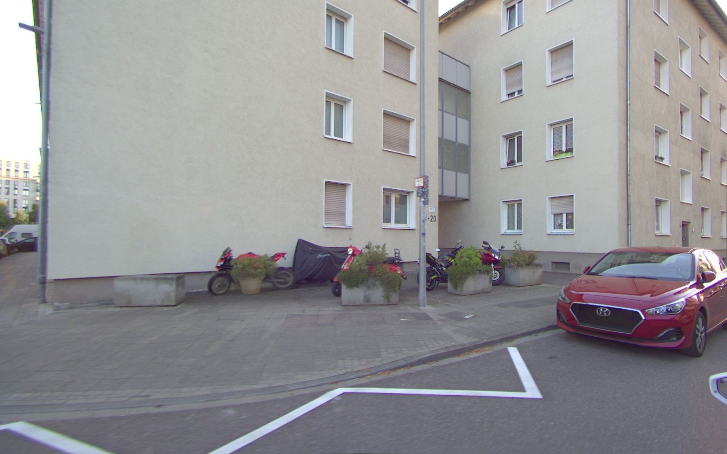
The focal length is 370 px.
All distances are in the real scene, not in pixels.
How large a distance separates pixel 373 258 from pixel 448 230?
13.3 metres

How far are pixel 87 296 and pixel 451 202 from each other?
1673cm

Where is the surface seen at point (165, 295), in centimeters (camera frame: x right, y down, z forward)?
(-414, 129, 766)

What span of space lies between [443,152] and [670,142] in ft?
34.7

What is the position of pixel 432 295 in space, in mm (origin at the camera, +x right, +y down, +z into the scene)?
(1595, 1523, 9017)

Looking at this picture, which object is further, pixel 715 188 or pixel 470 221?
pixel 715 188

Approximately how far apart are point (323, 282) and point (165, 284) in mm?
4278

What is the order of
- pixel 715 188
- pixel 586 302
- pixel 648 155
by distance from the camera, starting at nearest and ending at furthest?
pixel 586 302
pixel 648 155
pixel 715 188

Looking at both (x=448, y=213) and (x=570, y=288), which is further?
(x=448, y=213)

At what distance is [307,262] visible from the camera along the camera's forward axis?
33.5ft

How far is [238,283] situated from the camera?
308 inches

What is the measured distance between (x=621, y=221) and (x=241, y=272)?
1416 centimetres

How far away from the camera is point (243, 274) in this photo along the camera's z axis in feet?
25.7

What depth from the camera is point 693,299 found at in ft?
16.7

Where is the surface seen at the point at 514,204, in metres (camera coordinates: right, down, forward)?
(7.09, -1.16, 17.82)

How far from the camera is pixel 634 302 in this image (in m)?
5.09

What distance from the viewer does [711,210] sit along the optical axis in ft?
70.6

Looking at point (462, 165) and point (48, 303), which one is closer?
point (48, 303)

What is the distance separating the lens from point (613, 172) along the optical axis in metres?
14.1

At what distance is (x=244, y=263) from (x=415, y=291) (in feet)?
14.0

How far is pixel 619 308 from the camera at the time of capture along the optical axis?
5.39 meters

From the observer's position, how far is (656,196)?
55.4 feet

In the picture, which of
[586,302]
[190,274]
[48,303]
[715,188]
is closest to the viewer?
[586,302]
